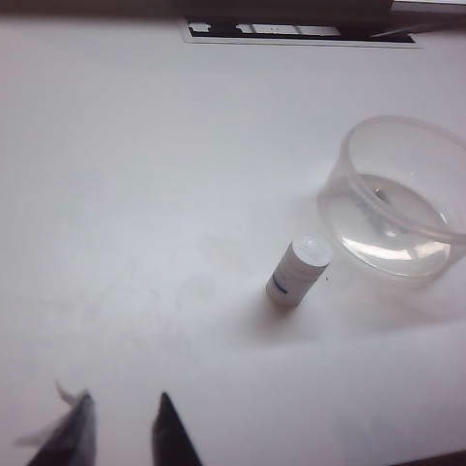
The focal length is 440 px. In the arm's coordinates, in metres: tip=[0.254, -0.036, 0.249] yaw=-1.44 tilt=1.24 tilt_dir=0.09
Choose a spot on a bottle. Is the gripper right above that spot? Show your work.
Bottle: pixel (298, 272)
Where the gripper would land: below the image
Offset right in the image ~ 0.127 m
Offset up in the image ~ 0.170 m
Image right, in the arm's axes = (cos(yaw), sin(yaw)) = (cos(-1.44), sin(-1.44)) = (0.130, -0.991)
Image up, in the arm's axes = (-sin(yaw), cos(yaw)) = (0.991, 0.130)
Move = offset right * image right + offset up * image up = 0.127 * (0.130, -0.991) + 0.170 * (0.991, 0.130) = (0.185, -0.104) m
New position = tip + move = (0.254, -0.036) + (0.185, -0.104) = (0.439, -0.140) m
Length of the move = sqrt(0.185**2 + (-0.104)**2) = 0.212 m
Lined up (within 0.02 m)? 0.212 >= 0.02, so no
